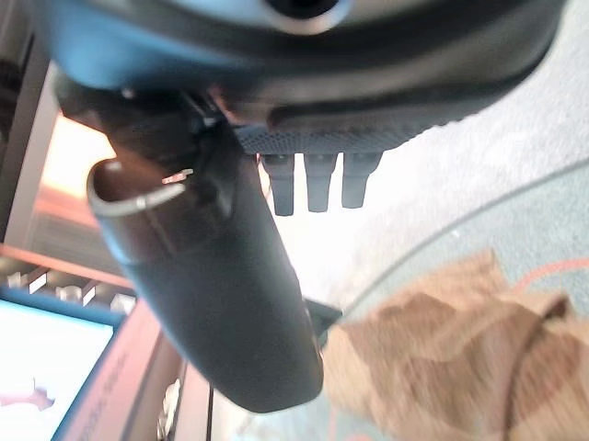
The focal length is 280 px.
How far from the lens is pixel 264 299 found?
0.236 feet

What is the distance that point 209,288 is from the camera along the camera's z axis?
0.065 m

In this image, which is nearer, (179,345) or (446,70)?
(446,70)

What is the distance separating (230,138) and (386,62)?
34mm

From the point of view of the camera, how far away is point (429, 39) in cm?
4.4

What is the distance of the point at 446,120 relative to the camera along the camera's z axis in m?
0.057

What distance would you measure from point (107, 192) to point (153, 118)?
0.018m

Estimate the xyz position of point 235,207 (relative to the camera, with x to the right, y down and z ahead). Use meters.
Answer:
(-0.013, -0.005, 0.061)

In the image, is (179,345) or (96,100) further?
(179,345)

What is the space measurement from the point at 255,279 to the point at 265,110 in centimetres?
3.9

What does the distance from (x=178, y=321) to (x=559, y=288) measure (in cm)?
19.5

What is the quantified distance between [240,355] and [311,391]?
38 millimetres

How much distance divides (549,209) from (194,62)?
214mm

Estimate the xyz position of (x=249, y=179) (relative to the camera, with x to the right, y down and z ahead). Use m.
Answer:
(-0.010, -0.012, 0.065)

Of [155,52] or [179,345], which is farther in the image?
[179,345]

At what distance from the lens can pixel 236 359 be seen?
7.7 centimetres

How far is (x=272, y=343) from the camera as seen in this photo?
7.8 cm

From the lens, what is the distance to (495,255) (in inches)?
7.62

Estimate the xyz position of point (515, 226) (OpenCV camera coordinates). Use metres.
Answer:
(0.149, -0.002, 0.187)

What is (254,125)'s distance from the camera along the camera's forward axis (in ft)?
0.194

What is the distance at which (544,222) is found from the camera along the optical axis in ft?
0.562
